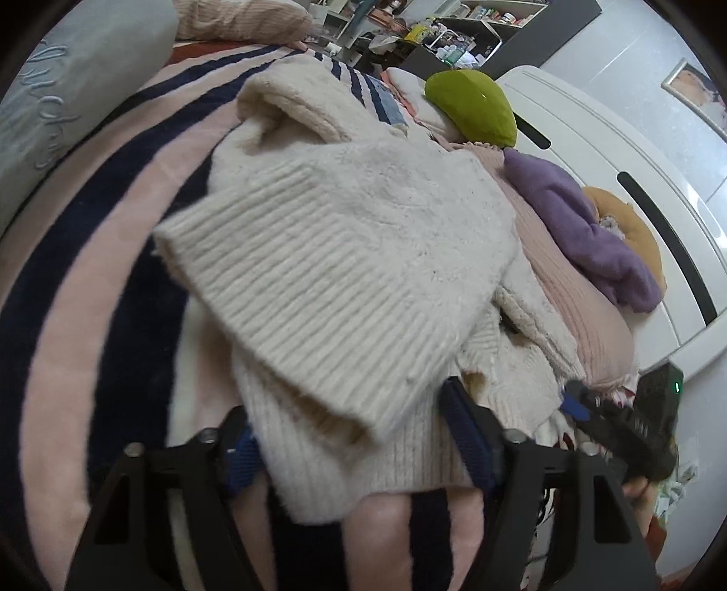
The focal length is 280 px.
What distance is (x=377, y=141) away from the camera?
14.2 cm

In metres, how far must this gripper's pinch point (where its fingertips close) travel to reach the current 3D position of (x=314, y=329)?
0.055

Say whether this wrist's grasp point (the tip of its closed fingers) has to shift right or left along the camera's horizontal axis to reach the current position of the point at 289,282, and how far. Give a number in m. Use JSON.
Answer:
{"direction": "left", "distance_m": 0.023}

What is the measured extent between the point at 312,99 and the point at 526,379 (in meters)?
0.283

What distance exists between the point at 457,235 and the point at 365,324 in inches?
4.17

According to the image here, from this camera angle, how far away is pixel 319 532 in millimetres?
83

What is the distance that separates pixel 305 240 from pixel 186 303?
0.062 metres

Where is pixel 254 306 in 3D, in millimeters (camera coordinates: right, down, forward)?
(-32, 0, 79)

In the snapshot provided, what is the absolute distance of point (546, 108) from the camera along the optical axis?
0.743 meters

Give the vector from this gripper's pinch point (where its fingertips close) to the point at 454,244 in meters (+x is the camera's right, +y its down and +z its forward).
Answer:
(0.056, -0.072, 0.027)

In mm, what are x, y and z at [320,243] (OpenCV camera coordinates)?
(-15, -23, 98)

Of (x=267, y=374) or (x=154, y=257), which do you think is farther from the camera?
(x=154, y=257)

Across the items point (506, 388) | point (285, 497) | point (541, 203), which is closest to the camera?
point (285, 497)

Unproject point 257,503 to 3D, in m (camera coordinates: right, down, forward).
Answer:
(-0.039, 0.073, 0.079)

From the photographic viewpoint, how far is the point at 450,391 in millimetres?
108

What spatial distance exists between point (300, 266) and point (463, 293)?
0.291ft

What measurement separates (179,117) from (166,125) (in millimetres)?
23

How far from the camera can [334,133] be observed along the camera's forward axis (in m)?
0.159

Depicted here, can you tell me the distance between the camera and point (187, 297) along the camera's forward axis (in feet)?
0.350

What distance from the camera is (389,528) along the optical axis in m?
0.097

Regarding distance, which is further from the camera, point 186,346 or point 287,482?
point 186,346

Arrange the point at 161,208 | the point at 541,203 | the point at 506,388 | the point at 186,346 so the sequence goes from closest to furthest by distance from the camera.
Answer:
the point at 186,346 < the point at 161,208 < the point at 506,388 < the point at 541,203

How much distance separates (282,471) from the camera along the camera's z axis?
71 millimetres

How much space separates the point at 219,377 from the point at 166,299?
4.2 centimetres

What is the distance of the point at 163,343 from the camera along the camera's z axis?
0.298 feet

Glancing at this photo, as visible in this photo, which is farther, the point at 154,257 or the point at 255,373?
the point at 154,257

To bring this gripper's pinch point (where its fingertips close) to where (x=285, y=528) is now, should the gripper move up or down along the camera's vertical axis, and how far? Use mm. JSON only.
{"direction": "down", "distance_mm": 49}
